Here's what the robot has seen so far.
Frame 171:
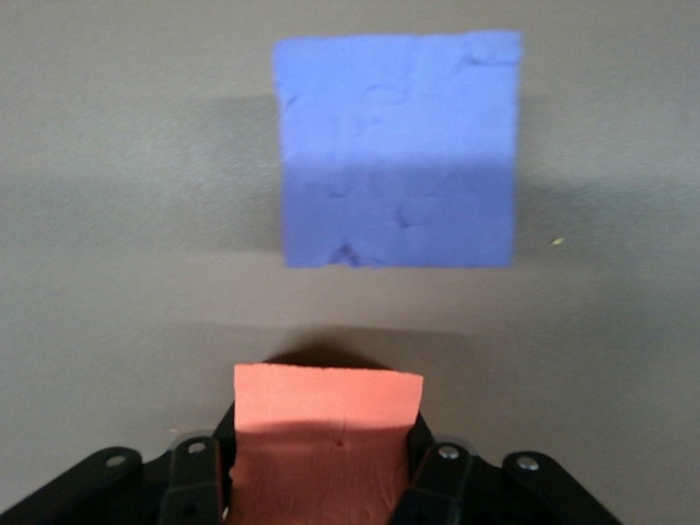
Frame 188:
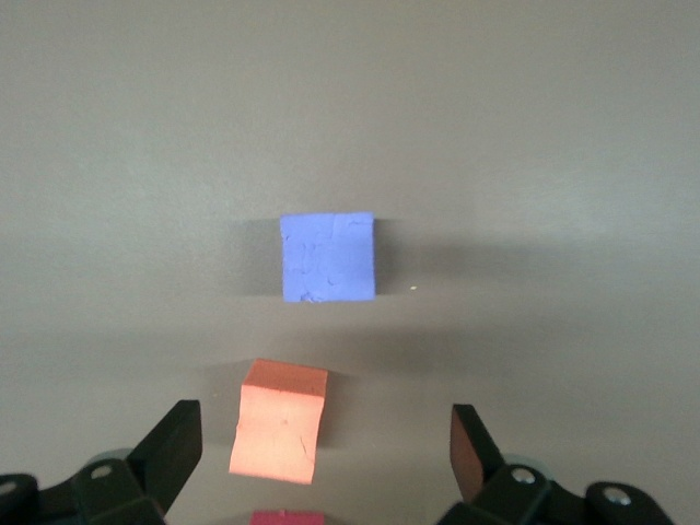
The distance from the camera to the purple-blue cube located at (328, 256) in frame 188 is 28.3 cm.
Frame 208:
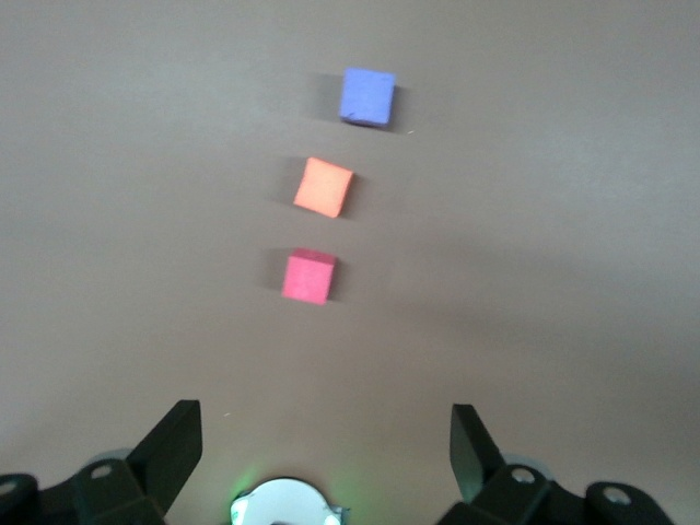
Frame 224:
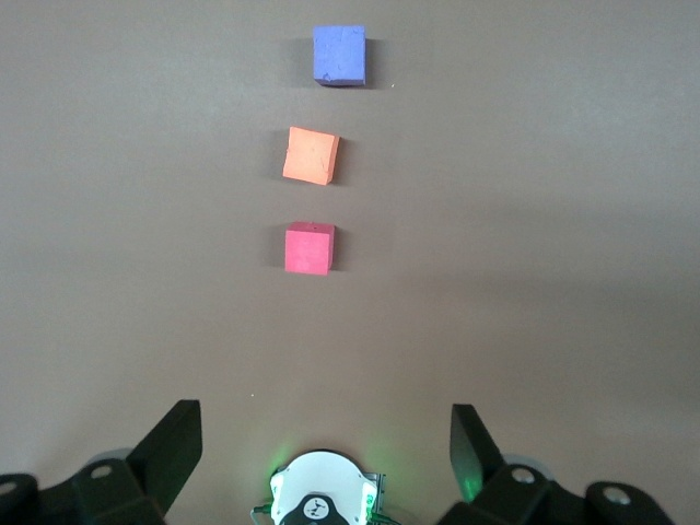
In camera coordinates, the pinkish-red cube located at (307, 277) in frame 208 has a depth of 58.2 cm.
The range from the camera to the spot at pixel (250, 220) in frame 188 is 33.6 cm.
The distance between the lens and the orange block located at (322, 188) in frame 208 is 55.4 cm.
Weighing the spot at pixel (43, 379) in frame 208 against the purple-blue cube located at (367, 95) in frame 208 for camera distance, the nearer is the purple-blue cube located at (367, 95) in frame 208.
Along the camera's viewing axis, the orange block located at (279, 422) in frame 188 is 29.2 cm out.
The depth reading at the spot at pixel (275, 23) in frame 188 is 32.4 cm.
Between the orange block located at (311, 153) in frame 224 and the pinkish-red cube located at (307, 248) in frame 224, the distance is 12.5 cm.
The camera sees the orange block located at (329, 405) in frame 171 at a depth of 13.1 cm.
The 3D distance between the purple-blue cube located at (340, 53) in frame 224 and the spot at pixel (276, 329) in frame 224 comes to 41.0 cm.
